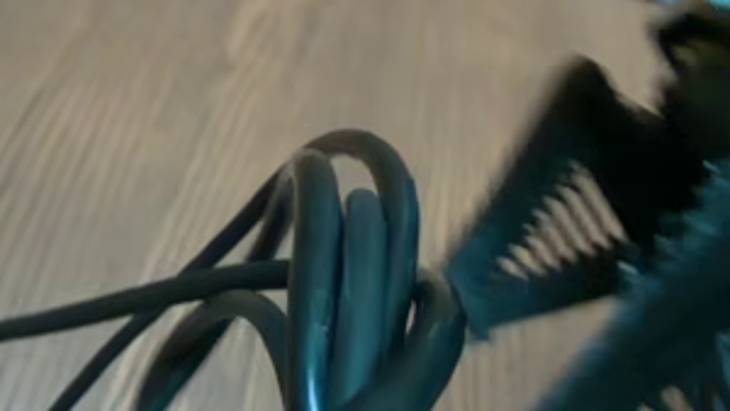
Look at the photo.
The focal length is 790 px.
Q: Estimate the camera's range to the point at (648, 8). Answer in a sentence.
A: The point at (648, 8) appears at a camera distance of 79.6 cm.
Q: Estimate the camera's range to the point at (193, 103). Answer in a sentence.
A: The point at (193, 103) appears at a camera distance of 58.7 cm.
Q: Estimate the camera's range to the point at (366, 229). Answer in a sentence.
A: The point at (366, 229) appears at a camera distance of 10.1 cm.
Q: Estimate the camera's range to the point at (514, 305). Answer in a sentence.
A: The point at (514, 305) appears at a camera distance of 21.0 cm.
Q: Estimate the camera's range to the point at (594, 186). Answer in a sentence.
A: The point at (594, 186) appears at a camera distance of 20.9 cm.
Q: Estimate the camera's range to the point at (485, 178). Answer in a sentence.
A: The point at (485, 178) appears at a camera distance of 60.8 cm.
